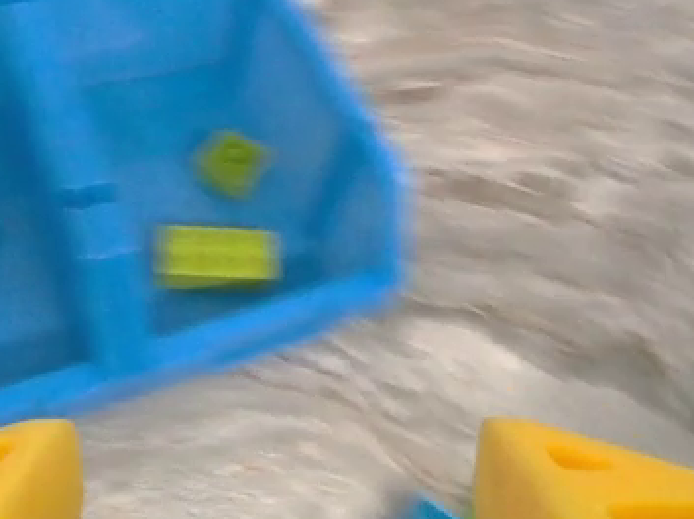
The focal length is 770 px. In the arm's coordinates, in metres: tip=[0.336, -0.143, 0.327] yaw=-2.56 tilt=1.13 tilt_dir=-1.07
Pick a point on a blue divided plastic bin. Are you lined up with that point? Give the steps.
Blue divided plastic bin: pixel (50, 93)
Spot straight below the gripper: below the picture
Error right in the picture ≈ -0.081 m
Error up in the picture ≈ 0.236 m
Picture right, in the arm's axes = (cos(yaw), sin(yaw)) = (cos(-2.56), sin(-2.56)) = (-0.836, -0.549)
Picture up, in the arm's axes = (-sin(yaw), cos(yaw)) = (0.549, -0.836)
Move = error right * picture right + error up * picture up = -0.081 * (-0.836, -0.549) + 0.236 * (0.549, -0.836) = (0.197, -0.153) m
Target = tip + move = (0.336, -0.143) + (0.197, -0.153) = (0.533, -0.296) m
Length of the move = sqrt(0.197^2 + (-0.153)^2) = 0.249 m
Lined up (within 0.02 m)? 0.249 >= 0.02, so no
